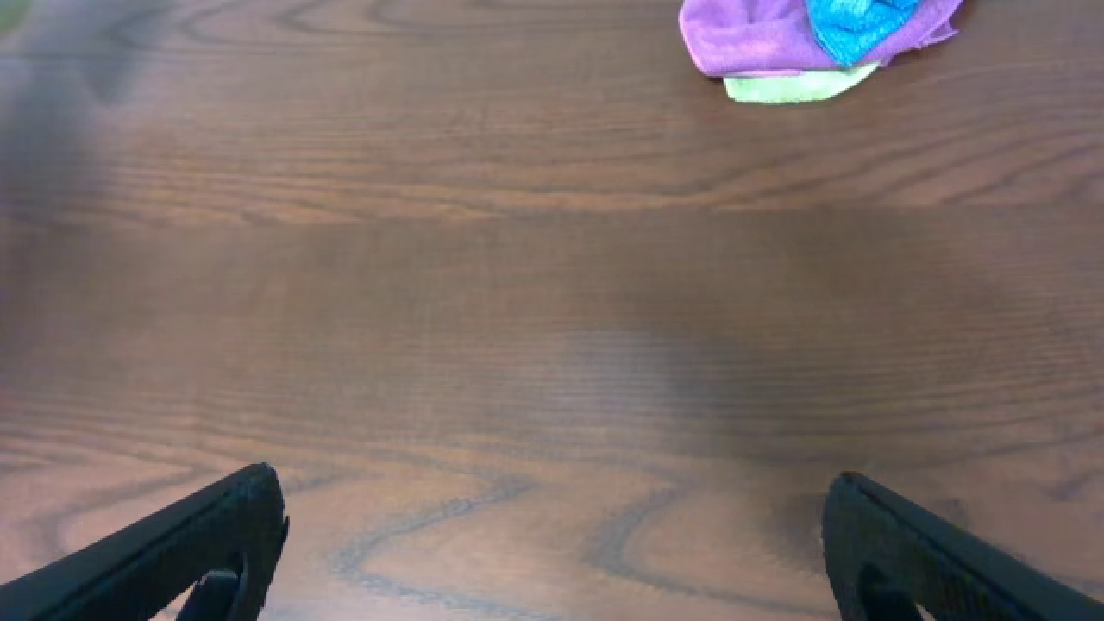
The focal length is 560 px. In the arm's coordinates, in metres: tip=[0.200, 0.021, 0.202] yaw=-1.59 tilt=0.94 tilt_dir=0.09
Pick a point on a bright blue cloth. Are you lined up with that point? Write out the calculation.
Bright blue cloth: pixel (840, 26)
Going straight down, the gripper lands at: (608, 580)
Offset right in the picture ≈ 0.169 m
Offset up in the picture ≈ 0.322 m
Picture right, in the arm's axes = (cos(yaw), sin(yaw)) = (cos(-1.59), sin(-1.59)) = (-0.019, -1.000)
Picture up, in the arm's axes = (-sin(yaw), cos(yaw)) = (1.000, -0.019)
Move = offset right × picture right + offset up × picture up = 0.169 × (-0.019, -1.000) + 0.322 × (1.000, -0.019) = (0.319, -0.175) m
Goal = tip + move = (0.200, 0.021) + (0.319, -0.175) = (0.519, -0.154) m
Length of the move = √(0.319² + (-0.175)²) = 0.364 m
Lined up (within 0.02 m)? 0.364 ≥ 0.02, so no
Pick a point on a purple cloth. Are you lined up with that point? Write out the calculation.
Purple cloth: pixel (749, 35)
Going straight down, the gripper lands at: (608, 580)
Offset right in the picture ≈ 0.116 m
Offset up in the picture ≈ 0.339 m
Picture right, in the arm's axes = (cos(yaw), sin(yaw)) = (cos(-1.59), sin(-1.59)) = (-0.019, -1.000)
Picture up, in the arm's axes = (-sin(yaw), cos(yaw)) = (1.000, -0.019)
Move = offset right × picture right + offset up × picture up = 0.116 × (-0.019, -1.000) + 0.339 × (1.000, -0.019) = (0.337, -0.122) m
Goal = tip + move = (0.200, 0.021) + (0.337, -0.122) = (0.537, -0.101) m
Length of the move = √(0.337² + (-0.122)²) = 0.358 m
Lined up (within 0.02 m)? 0.358 ≥ 0.02, so no
